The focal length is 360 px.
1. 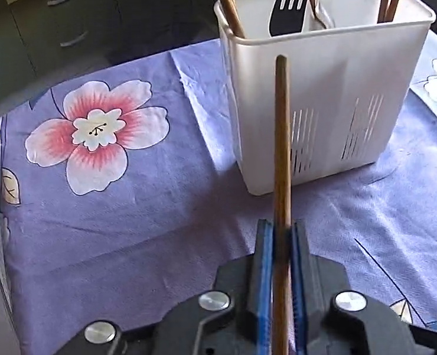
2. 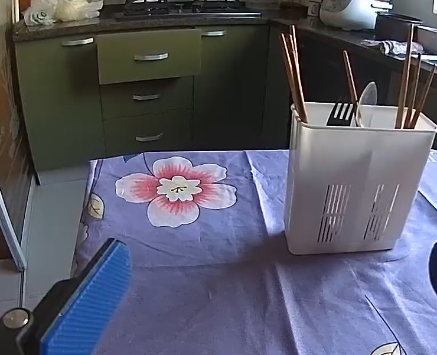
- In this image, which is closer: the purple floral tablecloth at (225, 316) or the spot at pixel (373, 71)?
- The purple floral tablecloth at (225, 316).
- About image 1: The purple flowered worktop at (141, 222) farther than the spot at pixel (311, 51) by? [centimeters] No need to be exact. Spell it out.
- Eleven centimetres.
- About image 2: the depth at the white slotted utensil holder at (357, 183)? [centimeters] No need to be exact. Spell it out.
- Thirty-four centimetres.
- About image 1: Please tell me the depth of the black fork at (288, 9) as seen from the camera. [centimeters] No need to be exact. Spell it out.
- Twenty-three centimetres.
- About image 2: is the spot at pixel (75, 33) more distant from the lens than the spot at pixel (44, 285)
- Yes.
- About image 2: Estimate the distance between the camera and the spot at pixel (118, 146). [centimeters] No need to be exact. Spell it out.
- One hundred eighty-four centimetres.
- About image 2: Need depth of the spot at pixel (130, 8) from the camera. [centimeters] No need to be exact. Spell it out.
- One hundred seventy centimetres.
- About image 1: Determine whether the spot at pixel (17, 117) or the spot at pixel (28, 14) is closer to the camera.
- The spot at pixel (17, 117).
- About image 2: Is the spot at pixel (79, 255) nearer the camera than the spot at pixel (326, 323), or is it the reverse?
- The spot at pixel (326, 323).
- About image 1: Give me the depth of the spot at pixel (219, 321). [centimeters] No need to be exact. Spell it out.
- Eight centimetres.
